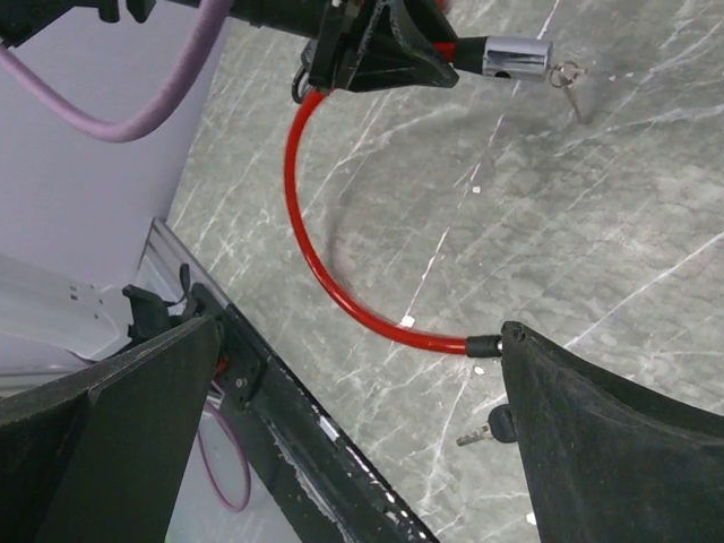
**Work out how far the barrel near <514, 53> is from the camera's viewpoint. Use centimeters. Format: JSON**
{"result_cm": 29.7}

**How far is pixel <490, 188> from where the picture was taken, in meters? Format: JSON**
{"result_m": 0.385}

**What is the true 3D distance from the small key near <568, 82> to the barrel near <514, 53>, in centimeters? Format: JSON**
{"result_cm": 7.1}

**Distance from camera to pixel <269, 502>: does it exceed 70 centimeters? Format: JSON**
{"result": false}

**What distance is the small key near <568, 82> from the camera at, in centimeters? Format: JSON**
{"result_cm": 34.4}

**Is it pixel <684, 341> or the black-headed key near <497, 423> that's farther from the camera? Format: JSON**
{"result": "black-headed key near <497, 423>"}

